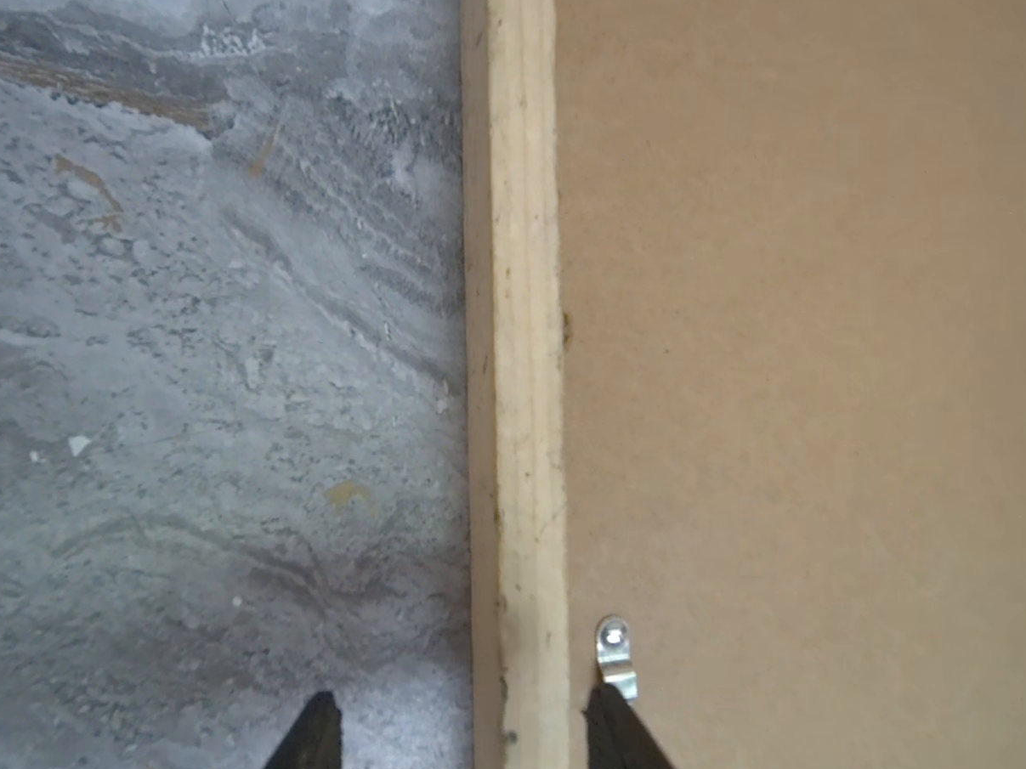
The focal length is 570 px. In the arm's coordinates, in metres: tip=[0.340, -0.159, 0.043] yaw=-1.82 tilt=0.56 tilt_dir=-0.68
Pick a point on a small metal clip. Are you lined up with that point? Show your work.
Small metal clip: at (612, 645)
Going straight down, the gripper lands at: (420, 645)
Offset right in the picture ≈ 0.044 m
Offset up in the picture ≈ -0.003 m
Picture right, in the arm's axes = (cos(yaw), sin(yaw)) = (cos(-1.82), sin(-1.82)) = (-0.247, -0.969)
Picture up, in the arm's axes = (-sin(yaw), cos(yaw)) = (0.969, -0.247)
Move = offset right × picture right + offset up × picture up = 0.044 × (-0.247, -0.969) + (-0.003) × (0.969, -0.247) = (-0.014, -0.042) m
New position = tip + move = (0.340, -0.159) + (-0.014, -0.042) = (0.326, -0.201) m
Distance to move = √((-0.014)² + (-0.042)²) = 0.044 m
Lined up (within 0.02 m)? 0.044 ≥ 0.02, so no
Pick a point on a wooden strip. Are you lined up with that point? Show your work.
Wooden strip: at (510, 184)
Going straight down, the gripper lands at: (420, 645)
Offset right in the picture ≈ 0.012 m
Offset up in the picture ≈ 0.088 m
Picture right, in the arm's axes = (cos(yaw), sin(yaw)) = (cos(-1.82), sin(-1.82)) = (-0.247, -0.969)
Picture up, in the arm's axes = (-sin(yaw), cos(yaw)) = (0.969, -0.247)
Move = offset right × picture right + offset up × picture up = 0.012 × (-0.247, -0.969) + 0.088 × (0.969, -0.247) = (0.082, -0.033) m
New position = tip + move = (0.340, -0.159) + (0.082, -0.033) = (0.422, -0.192) m
Distance to move = √(0.082² + (-0.033)²) = 0.088 m
Lined up (within 0.02 m)? 0.088 ≥ 0.02, so no
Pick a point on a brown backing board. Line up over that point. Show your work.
Brown backing board: at (930, 99)
Going straight down, the gripper lands at: (420, 645)
Offset right in the picture ≈ 0.138 m
Offset up in the picture ≈ 0.127 m
Picture right, in the arm's axes = (cos(yaw), sin(yaw)) = (cos(-1.82), sin(-1.82)) = (-0.247, -0.969)
Picture up, in the arm's axes = (-sin(yaw), cos(yaw)) = (0.969, -0.247)
Move = offset right × picture right + offset up × picture up = 0.138 × (-0.247, -0.969) + 0.127 × (0.969, -0.247) = (0.089, -0.165) m
New position = tip + move = (0.340, -0.159) + (0.089, -0.165) = (0.429, -0.324) m
Distance to move = √(0.089² + (-0.165)²) = 0.187 m
Already lined up (within 0.02 m)? 0.187 ≥ 0.02, so no
